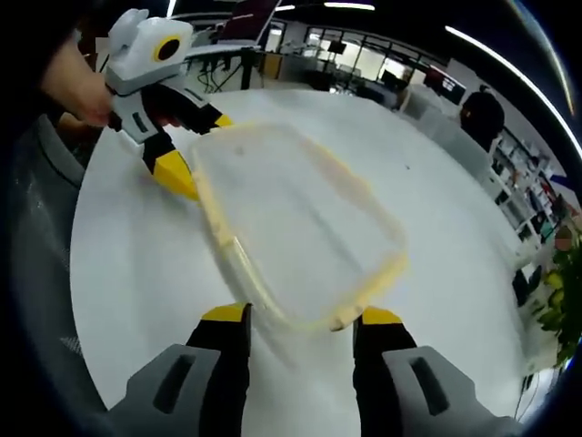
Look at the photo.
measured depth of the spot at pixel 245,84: 63.7 cm
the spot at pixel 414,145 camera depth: 50.7 cm
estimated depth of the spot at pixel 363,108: 62.9 cm
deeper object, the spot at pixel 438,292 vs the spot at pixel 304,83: the spot at pixel 304,83
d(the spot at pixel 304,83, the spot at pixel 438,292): 540.4 cm
